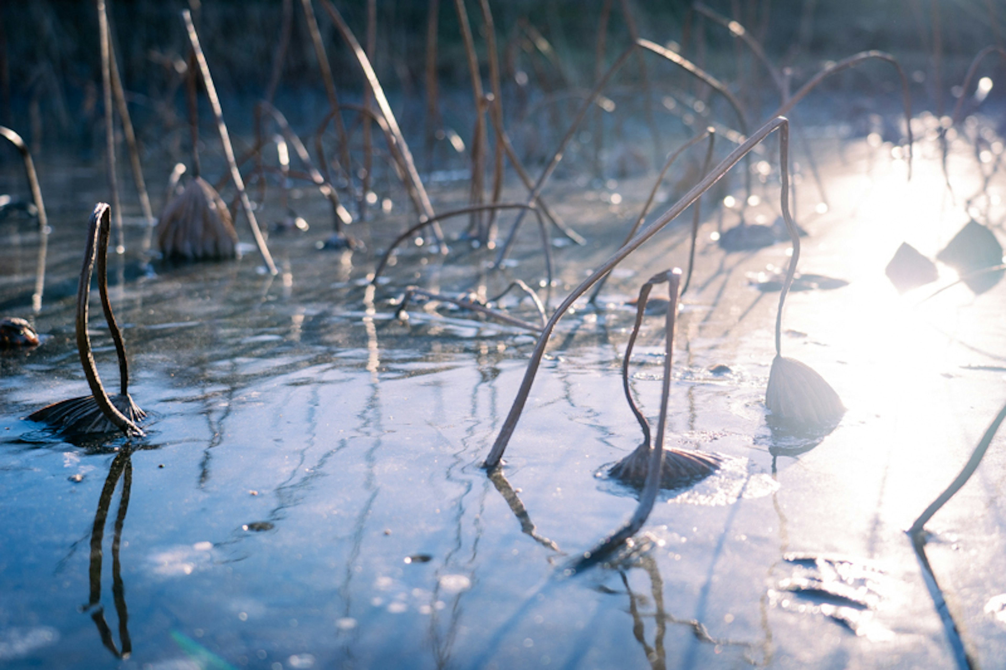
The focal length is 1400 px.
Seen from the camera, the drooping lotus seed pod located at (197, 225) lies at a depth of 1696 millimeters.
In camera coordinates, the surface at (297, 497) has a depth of 863 millimeters.
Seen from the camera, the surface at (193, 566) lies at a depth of 787 millimeters.
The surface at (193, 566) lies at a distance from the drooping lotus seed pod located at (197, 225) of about 966 millimeters.
